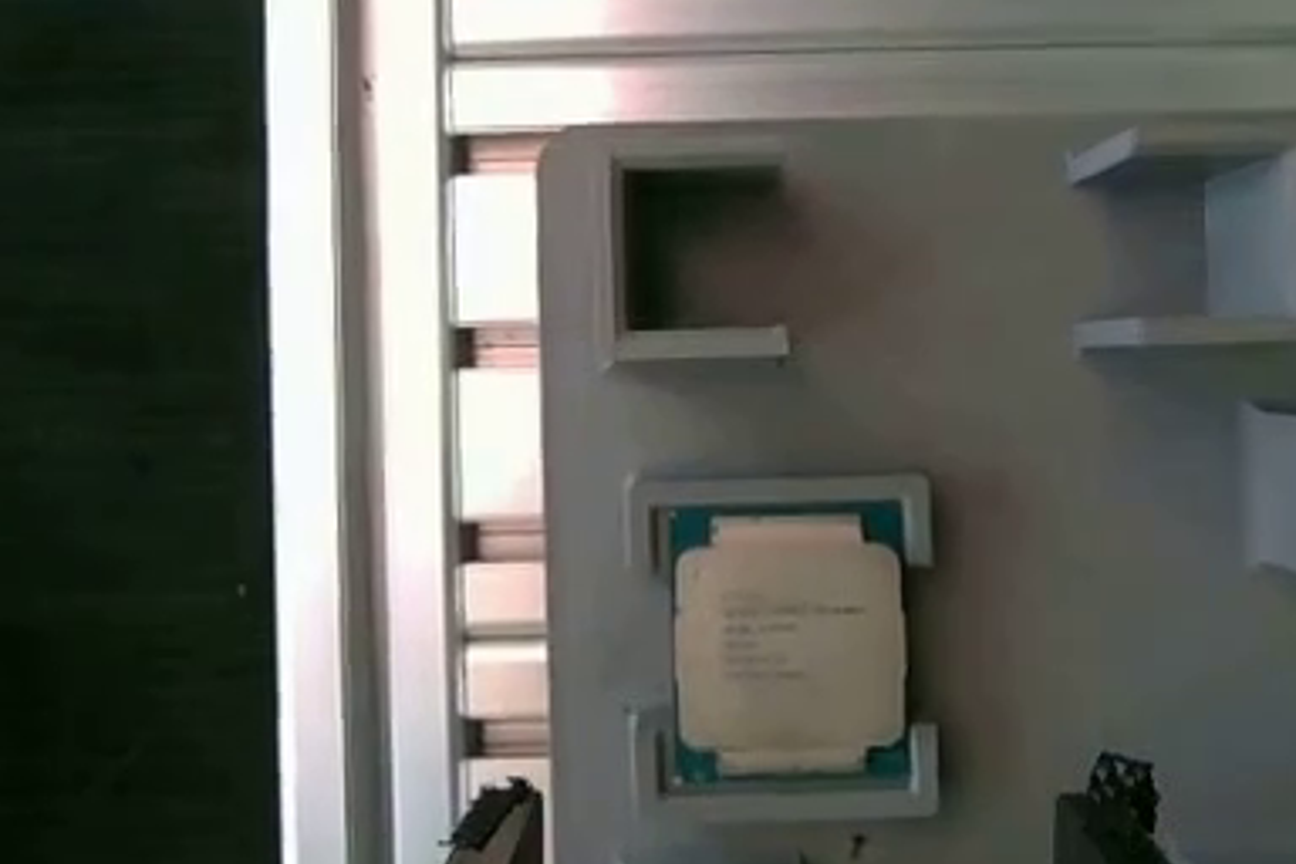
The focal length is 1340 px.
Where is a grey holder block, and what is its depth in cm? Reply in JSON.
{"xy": [1213, 210], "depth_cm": 26.5}
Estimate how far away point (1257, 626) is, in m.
0.27
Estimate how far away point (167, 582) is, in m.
1.09
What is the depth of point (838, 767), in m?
0.25
